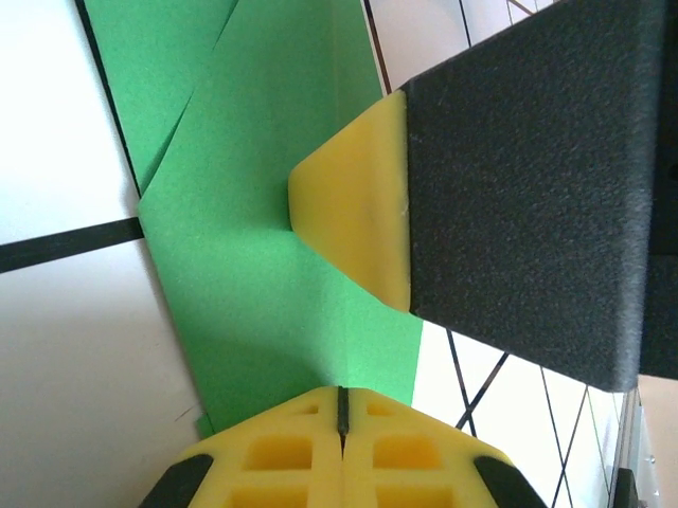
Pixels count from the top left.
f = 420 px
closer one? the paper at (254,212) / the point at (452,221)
point at (452,221)

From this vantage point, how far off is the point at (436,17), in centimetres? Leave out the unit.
19

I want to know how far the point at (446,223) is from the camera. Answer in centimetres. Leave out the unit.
6

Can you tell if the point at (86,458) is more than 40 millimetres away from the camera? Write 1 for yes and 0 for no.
1

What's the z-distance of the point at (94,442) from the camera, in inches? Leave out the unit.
3

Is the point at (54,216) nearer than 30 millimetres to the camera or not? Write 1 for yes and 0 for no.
0

